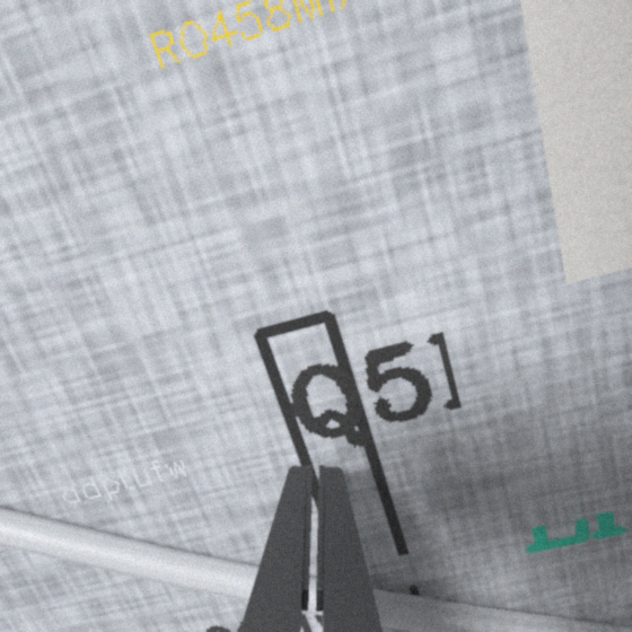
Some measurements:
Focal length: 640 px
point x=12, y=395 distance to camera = 12 cm
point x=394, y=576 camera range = 14 cm
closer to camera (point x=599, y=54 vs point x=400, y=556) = point x=599, y=54
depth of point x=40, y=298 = 12 cm
